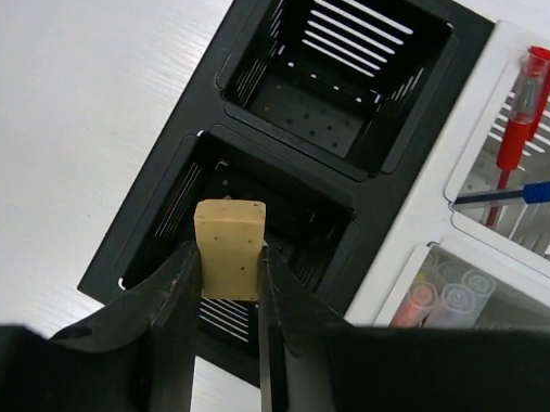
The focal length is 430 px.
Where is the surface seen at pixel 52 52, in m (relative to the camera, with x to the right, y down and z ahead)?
(-0.166, -0.115, 0.303)

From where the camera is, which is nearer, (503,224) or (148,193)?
(148,193)

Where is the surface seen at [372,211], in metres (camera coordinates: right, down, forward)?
(0.041, 0.003, 0.183)

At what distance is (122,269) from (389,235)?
115mm

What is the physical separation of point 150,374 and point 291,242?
225mm

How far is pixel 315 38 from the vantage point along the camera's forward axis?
25.5 cm

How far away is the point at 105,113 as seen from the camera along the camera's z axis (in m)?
0.30

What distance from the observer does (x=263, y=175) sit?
24.0 cm

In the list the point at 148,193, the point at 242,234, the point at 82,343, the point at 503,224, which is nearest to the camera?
the point at 82,343

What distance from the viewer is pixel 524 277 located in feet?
0.60

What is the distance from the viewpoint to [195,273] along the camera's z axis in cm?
12.2

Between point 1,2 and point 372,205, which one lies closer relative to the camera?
point 372,205

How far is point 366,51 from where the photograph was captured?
242mm

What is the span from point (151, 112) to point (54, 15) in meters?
0.10

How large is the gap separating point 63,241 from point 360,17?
0.808ft

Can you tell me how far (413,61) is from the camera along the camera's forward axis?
224mm

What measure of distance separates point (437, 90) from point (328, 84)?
0.373 ft

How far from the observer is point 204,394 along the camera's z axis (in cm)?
30.2

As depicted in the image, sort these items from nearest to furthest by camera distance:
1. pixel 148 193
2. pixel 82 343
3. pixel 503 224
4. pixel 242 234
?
pixel 82 343, pixel 242 234, pixel 148 193, pixel 503 224

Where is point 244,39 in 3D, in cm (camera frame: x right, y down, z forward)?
(-1.3, -7.2, 18.2)

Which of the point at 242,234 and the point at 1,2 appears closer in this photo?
the point at 242,234

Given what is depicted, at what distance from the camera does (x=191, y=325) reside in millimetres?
115

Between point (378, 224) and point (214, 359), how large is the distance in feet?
0.29
